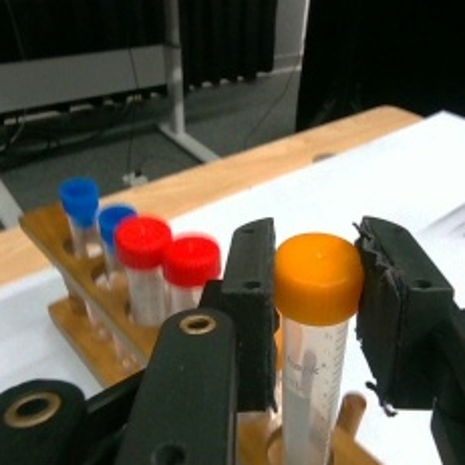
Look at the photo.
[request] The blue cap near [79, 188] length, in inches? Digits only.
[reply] 1
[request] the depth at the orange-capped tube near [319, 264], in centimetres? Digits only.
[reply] 9
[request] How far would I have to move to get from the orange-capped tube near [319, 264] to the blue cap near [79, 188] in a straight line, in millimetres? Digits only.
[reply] 152
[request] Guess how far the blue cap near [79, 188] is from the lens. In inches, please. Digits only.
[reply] 8
